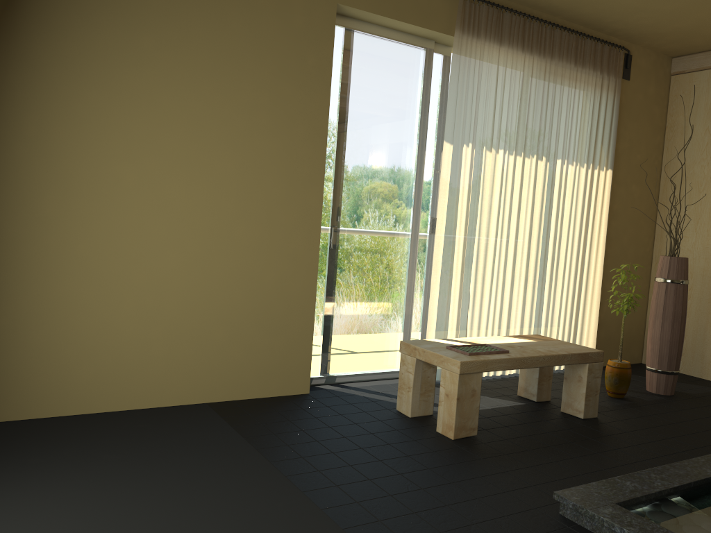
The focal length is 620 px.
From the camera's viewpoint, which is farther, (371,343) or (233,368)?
(371,343)

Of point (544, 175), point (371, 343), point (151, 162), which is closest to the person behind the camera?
point (151, 162)

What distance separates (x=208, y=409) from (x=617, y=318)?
357 centimetres

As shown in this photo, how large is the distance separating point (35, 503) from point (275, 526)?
838 millimetres

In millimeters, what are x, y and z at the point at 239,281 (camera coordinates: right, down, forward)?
(-643, 135, 3424)

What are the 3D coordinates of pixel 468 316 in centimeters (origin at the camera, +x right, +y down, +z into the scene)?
(79, 41, 429)

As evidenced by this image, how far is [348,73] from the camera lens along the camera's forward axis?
3859 millimetres

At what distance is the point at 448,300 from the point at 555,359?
921 mm

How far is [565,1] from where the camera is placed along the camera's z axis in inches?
166

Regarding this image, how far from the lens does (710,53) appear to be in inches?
197

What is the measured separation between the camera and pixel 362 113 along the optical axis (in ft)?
12.9

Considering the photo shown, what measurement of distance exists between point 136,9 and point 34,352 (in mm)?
1730

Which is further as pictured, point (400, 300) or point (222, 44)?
point (400, 300)

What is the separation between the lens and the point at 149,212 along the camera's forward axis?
3.14 metres

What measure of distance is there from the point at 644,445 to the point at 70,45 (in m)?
3.48

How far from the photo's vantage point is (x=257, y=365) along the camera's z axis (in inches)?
139

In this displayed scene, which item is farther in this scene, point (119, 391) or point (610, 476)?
point (119, 391)

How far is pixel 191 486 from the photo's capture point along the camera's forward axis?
2.35m

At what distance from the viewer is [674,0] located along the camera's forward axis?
4049mm

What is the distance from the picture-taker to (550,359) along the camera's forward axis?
11.2ft

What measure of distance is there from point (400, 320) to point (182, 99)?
2.03 m

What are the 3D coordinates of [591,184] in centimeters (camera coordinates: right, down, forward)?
(185, -56, 481)

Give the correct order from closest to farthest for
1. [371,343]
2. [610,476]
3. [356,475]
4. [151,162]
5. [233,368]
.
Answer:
[356,475], [610,476], [151,162], [233,368], [371,343]
